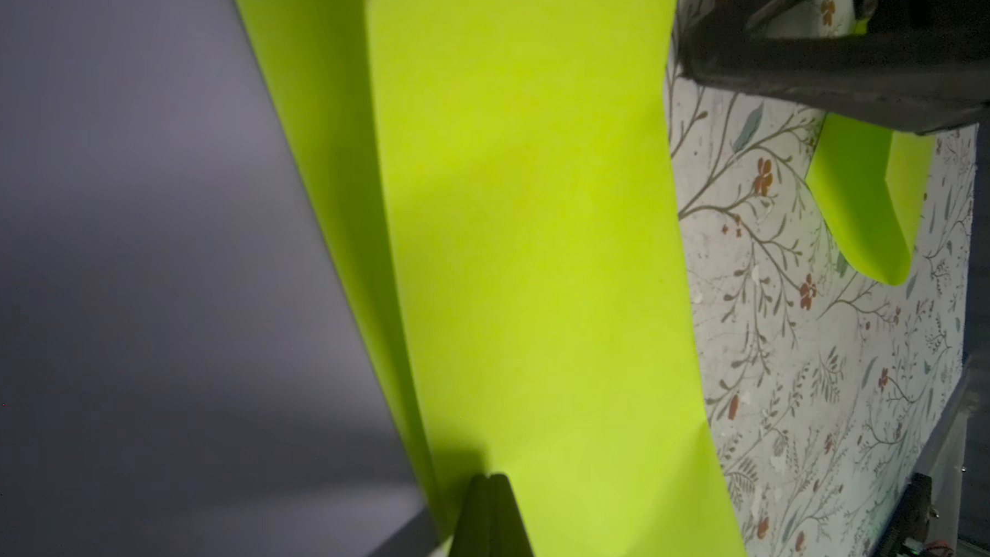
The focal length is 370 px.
Tell me how to nudge the arm so it's aiming right at the green sheet at (492, 161). No need to be exact.

0.00 m to the right / 0.07 m up

How far forward of the tool tip is the green sheet at (492, 161), along the tool axis? No need to be exact.

about 0.02 m

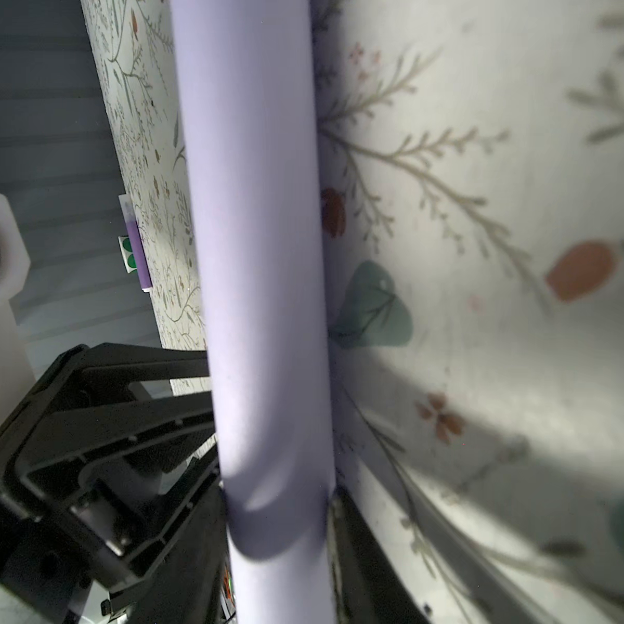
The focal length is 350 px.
Tell me how to nudge the arm so it's aiming right at the purple paper at (269, 280). No need to be exact.

0.00 m to the left / 0.06 m up

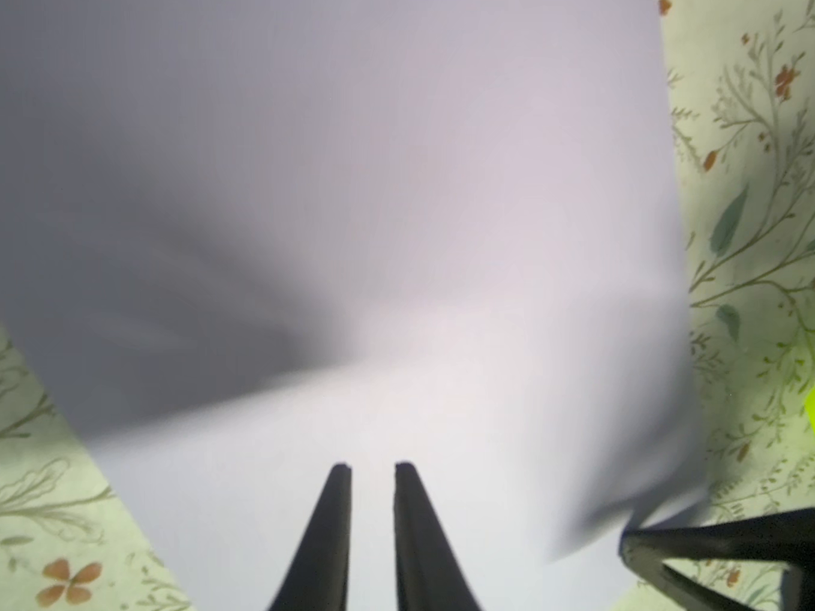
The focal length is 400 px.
Tell me how to nudge the arm so it's aiming right at the paper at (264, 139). No need to be exact.

0.03 m to the left / 0.07 m up

